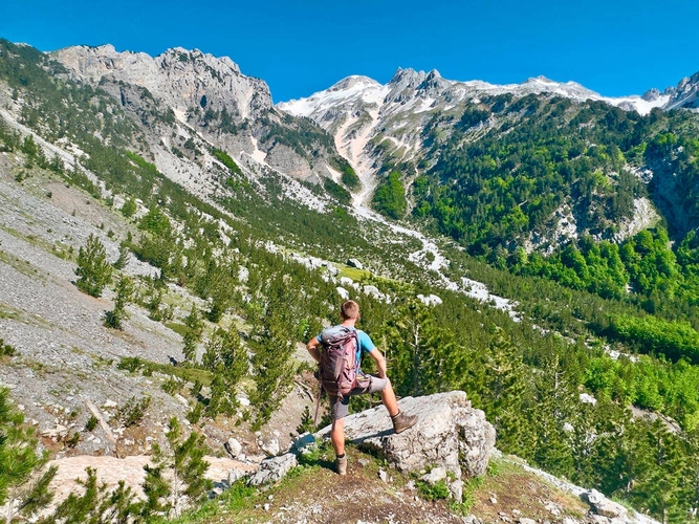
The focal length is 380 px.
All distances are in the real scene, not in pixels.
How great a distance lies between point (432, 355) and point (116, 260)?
3049 centimetres

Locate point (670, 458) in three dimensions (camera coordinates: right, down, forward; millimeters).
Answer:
(26666, 16340, 31484)

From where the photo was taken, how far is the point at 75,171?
2243 inches

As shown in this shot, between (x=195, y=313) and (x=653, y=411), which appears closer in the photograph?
(x=195, y=313)

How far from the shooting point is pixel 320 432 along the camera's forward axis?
1013cm

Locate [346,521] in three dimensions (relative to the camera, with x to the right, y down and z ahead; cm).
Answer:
(-5, 416, 608)

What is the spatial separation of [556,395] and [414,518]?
144ft

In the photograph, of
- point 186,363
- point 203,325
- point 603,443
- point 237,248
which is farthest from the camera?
point 237,248

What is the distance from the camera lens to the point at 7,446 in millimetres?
4840

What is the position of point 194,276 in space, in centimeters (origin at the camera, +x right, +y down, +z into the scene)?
(-1662, 152, 4056)

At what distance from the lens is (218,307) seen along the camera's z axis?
32.0 meters

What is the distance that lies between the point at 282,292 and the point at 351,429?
116ft

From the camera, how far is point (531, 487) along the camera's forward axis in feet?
30.7

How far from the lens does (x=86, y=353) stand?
16.0 metres

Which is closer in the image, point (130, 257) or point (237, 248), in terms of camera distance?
point (130, 257)

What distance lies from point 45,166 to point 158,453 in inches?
2198

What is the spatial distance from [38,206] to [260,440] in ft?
120

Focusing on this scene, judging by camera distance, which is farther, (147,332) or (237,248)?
(237,248)

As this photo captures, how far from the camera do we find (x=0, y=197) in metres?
34.4

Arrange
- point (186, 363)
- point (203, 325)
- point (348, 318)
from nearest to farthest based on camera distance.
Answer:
point (348, 318)
point (186, 363)
point (203, 325)

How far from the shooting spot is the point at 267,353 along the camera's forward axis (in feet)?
76.2

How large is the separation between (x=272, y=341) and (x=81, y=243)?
951 inches

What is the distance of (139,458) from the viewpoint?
449 inches
